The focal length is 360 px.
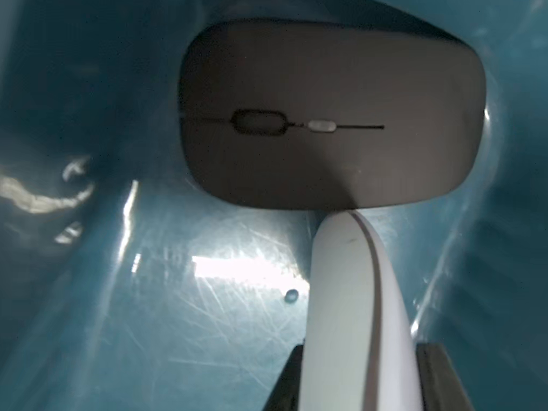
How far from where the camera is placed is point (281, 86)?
108mm

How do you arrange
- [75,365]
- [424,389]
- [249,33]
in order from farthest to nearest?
[75,365] > [249,33] > [424,389]

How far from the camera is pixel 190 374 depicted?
0.538 ft

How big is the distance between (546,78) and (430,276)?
0.313 feet

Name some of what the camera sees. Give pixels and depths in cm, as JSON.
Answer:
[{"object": "mouse", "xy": [361, 355], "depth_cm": 7.0}]

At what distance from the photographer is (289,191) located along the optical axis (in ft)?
0.40

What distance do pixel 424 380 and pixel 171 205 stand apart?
9.6 cm

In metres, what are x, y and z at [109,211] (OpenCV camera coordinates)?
(-0.049, 0.001, 0.131)

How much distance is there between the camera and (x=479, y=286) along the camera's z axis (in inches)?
5.71

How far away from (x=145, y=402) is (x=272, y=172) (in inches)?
4.10

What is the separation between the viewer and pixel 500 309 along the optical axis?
0.441ft

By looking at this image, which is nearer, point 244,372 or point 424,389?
point 424,389

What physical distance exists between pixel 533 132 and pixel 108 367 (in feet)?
0.59

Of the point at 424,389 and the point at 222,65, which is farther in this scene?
the point at 222,65

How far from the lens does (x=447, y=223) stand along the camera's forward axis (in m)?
0.15

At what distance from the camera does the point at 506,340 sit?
0.13m

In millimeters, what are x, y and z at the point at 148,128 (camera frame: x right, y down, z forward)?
(-38, -24, 127)

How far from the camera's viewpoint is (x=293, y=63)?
0.11 m
